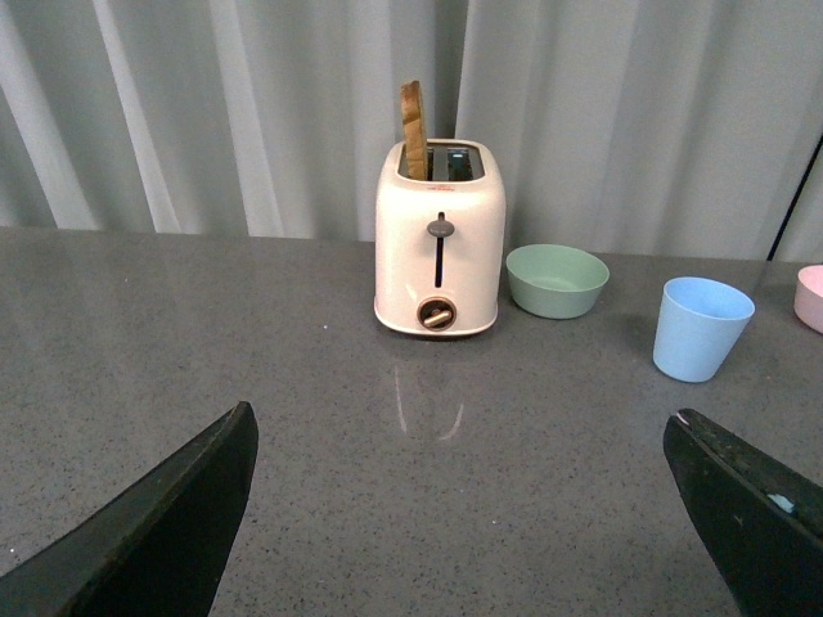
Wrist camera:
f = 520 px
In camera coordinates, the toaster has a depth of 0.46 m.
